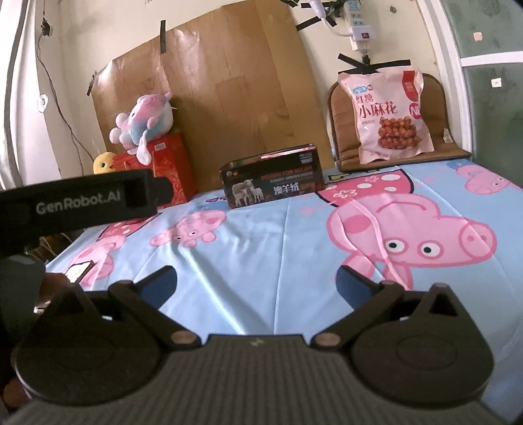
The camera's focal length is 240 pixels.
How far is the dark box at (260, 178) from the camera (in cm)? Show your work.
Real span: about 19.4 cm
Edges: (224, 187), (320, 165)
Apparent span = sqrt((320 - 224)^2 + (187 - 165)^2) = 98 px
Distance = focal length * real span / apparent span = 240 * 19.4 / 98 = 47.5 cm
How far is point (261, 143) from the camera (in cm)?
67.1
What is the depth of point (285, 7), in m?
0.488
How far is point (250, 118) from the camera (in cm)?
64.0
